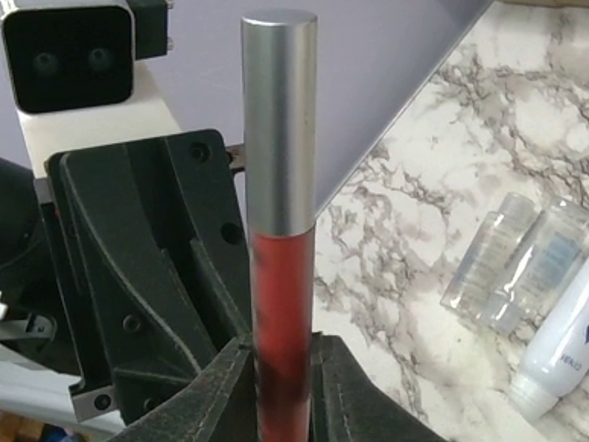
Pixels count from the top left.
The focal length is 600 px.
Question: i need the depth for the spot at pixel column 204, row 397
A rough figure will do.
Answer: 10 cm from the camera.

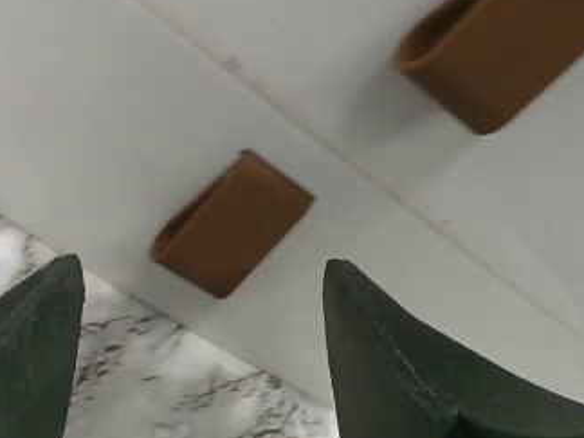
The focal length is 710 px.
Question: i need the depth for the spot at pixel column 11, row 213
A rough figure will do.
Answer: 17 cm from the camera.

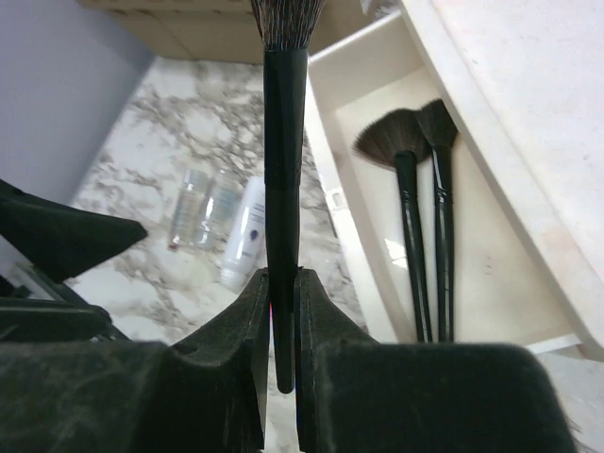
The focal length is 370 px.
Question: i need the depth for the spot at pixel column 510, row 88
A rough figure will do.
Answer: 21 cm from the camera.

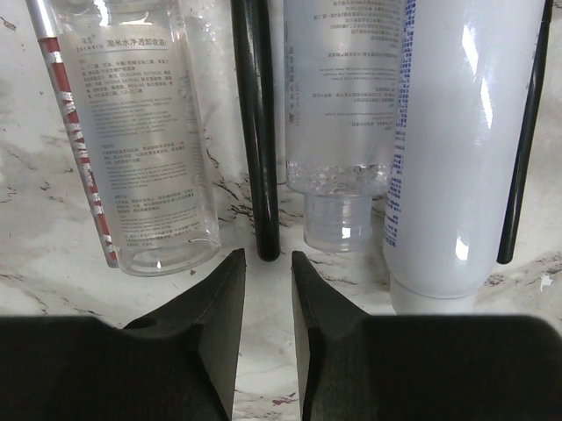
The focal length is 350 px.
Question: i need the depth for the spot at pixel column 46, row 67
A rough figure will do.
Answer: 14 cm from the camera.

